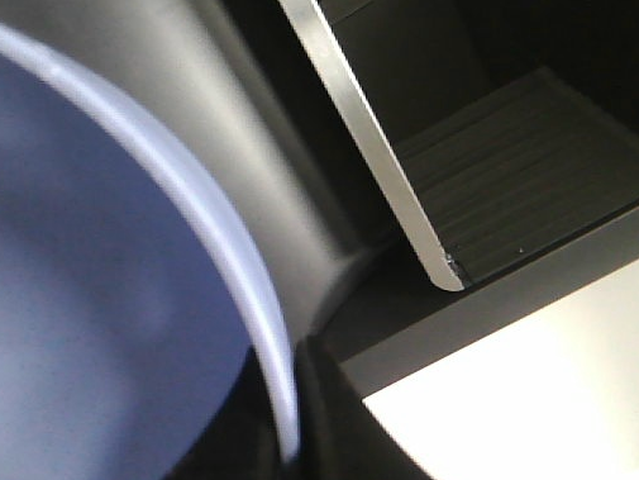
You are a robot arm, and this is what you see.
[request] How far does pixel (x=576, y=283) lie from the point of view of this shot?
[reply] 34.7 cm.
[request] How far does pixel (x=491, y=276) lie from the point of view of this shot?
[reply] 34.2 cm.
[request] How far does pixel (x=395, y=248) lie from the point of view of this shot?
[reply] 38.8 cm.
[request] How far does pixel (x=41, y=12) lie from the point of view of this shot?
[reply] 25.0 cm.
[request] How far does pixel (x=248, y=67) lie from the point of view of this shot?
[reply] 31.2 cm.
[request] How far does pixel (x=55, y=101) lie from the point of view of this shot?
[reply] 11.5 cm.
